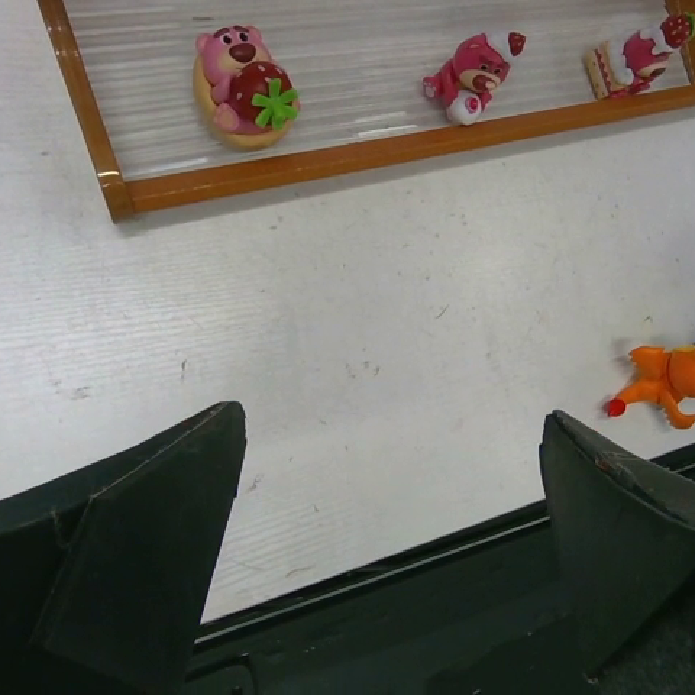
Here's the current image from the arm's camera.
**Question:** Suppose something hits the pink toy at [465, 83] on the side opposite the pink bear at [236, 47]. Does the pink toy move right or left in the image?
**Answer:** left

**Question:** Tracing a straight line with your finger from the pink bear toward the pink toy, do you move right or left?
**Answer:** right

